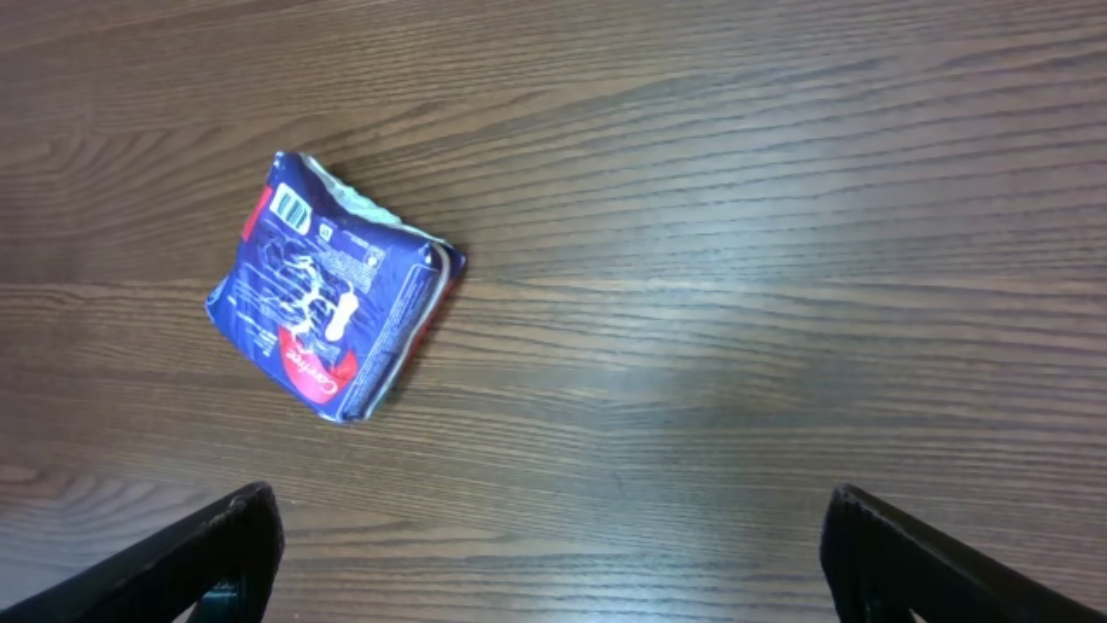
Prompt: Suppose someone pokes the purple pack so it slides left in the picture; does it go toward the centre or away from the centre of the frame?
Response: Away from the centre

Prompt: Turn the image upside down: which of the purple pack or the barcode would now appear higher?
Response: The purple pack

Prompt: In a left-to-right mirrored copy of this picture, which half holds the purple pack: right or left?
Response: Right

